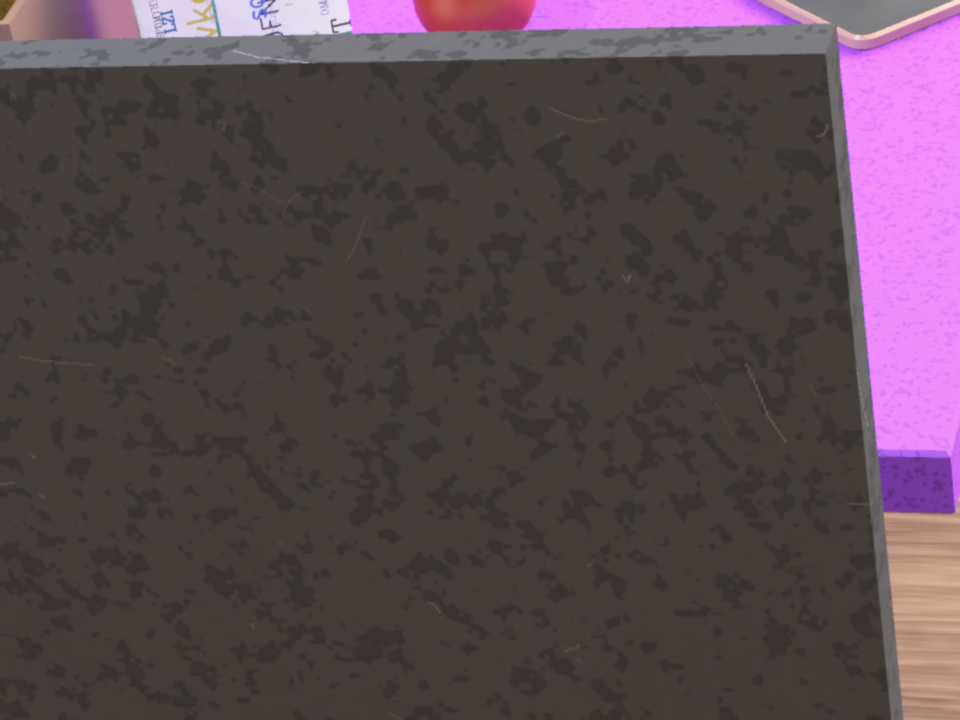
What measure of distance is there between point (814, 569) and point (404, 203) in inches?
7.03

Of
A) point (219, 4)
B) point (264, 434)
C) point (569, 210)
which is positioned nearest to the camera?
point (569, 210)

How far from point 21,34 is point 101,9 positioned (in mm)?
113

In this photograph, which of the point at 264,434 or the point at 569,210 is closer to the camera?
the point at 569,210

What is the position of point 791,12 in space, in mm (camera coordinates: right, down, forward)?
(156, -174, 1586)

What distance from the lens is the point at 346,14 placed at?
150.8 cm

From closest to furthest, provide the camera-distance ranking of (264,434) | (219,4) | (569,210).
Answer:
(569,210), (264,434), (219,4)

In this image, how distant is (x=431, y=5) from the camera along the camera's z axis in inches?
62.33

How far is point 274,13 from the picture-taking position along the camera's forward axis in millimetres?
1500

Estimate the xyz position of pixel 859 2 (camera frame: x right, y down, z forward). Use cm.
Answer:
(18.9, -17.8, 157.6)

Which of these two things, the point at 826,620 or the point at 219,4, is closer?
the point at 826,620

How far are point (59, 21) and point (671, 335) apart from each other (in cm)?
58.3

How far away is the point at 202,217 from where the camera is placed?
100.8cm

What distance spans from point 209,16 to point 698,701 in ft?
1.807

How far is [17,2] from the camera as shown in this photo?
4.737 feet

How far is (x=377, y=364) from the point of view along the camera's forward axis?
102.1 cm

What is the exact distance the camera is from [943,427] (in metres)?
1.250

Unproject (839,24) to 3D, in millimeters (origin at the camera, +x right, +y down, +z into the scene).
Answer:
(177, -165, 1558)

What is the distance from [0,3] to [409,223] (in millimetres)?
739

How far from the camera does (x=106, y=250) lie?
1025 millimetres

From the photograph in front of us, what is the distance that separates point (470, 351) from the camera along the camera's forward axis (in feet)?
3.311

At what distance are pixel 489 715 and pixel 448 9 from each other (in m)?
0.573

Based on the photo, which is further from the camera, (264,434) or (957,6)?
(957,6)
